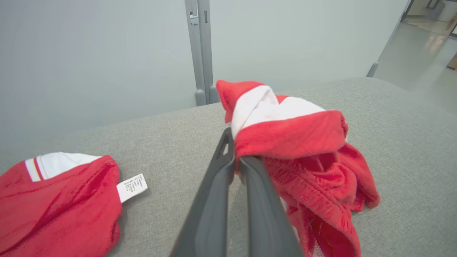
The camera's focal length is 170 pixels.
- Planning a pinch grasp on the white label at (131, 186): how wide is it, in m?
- 0.032 m
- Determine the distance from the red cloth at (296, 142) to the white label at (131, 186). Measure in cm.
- 20.4 cm
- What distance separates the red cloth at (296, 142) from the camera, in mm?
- 87 mm
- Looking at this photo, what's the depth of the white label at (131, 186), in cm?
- 20.7 cm
